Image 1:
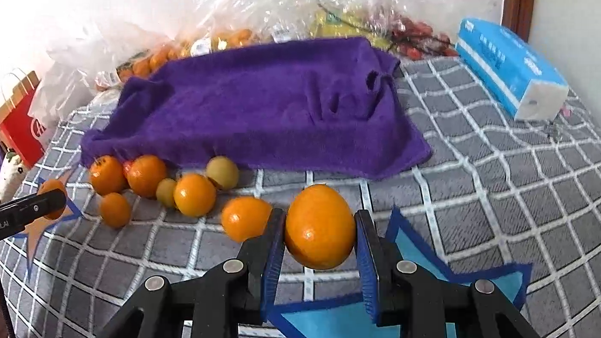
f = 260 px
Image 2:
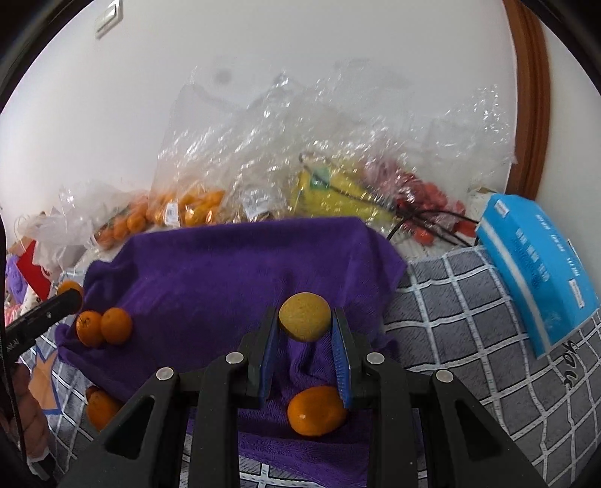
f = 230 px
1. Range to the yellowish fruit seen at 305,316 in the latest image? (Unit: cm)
10.9 centimetres
